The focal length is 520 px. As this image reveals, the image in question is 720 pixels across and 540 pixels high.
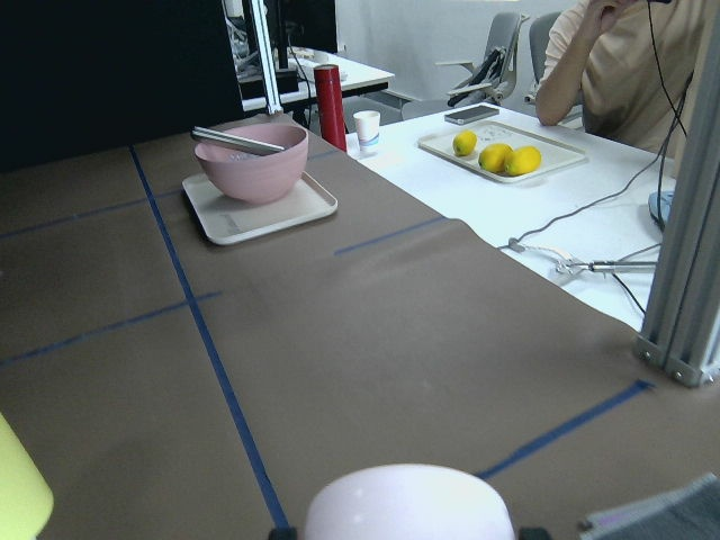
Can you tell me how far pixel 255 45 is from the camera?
4.692 feet

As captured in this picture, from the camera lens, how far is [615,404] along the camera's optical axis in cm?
47.0

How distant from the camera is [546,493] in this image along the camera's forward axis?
40.2cm

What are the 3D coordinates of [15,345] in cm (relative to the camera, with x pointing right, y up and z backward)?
(-41.8, -9.4, -62.6)

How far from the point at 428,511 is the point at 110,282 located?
70.9cm

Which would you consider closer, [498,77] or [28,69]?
[28,69]

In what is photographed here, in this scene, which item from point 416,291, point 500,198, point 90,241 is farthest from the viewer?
point 500,198

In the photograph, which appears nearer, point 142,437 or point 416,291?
point 142,437

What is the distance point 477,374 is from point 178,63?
1141mm

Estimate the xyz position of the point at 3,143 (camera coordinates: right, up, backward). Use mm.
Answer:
(-814, 284, -1179)

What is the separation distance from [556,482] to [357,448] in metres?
0.164

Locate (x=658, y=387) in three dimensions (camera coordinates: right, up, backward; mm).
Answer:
(276, -111, -482)

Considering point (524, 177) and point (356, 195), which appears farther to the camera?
point (524, 177)

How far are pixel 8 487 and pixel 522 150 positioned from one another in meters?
1.077

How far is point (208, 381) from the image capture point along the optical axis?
54.4 centimetres

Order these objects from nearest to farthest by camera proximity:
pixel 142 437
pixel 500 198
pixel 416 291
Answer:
pixel 142 437, pixel 416 291, pixel 500 198

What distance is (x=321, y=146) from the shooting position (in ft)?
3.791

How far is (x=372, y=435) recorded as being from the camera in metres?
0.465

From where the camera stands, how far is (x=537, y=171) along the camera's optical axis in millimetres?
1165

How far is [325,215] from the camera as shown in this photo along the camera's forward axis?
852 millimetres

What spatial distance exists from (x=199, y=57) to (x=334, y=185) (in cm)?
62.7

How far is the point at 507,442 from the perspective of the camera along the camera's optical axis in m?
0.446

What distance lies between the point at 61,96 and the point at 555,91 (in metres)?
1.208
